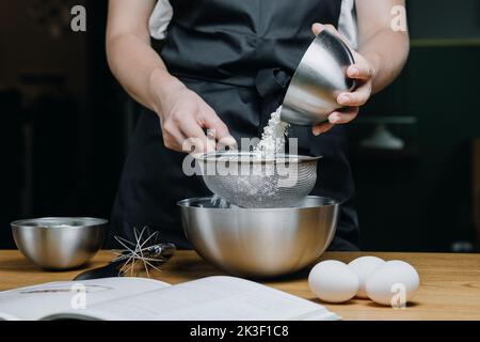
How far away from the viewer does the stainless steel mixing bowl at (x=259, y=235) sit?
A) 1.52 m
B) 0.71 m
A
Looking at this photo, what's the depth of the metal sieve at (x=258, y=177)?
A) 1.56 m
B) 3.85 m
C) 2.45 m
A
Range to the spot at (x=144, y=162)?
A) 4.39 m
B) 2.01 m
B
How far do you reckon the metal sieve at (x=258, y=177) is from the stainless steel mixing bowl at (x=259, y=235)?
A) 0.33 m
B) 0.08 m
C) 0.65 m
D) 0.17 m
B
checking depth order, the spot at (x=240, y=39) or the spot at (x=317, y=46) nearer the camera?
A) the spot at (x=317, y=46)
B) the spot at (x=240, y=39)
A
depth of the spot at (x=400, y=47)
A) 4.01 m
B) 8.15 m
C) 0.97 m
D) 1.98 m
D
